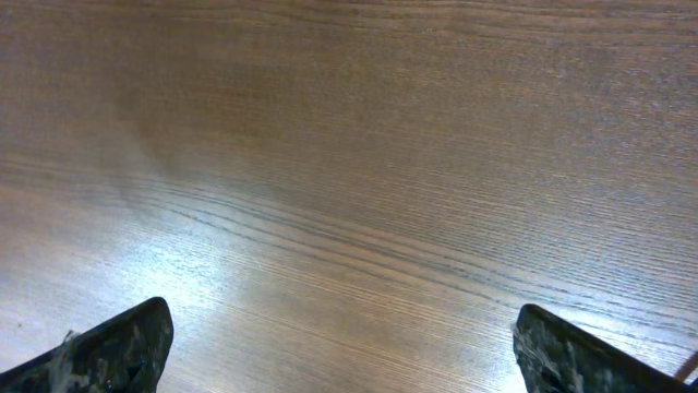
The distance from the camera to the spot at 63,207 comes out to 353 millimeters.
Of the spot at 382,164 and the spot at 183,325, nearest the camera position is the spot at 382,164.
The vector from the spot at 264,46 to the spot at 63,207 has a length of 274 millimeters.
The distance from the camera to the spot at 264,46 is 252 millimeters.
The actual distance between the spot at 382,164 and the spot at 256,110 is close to 103 millimeters.
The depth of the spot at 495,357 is 252 millimeters.
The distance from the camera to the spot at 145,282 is 341 millimeters.
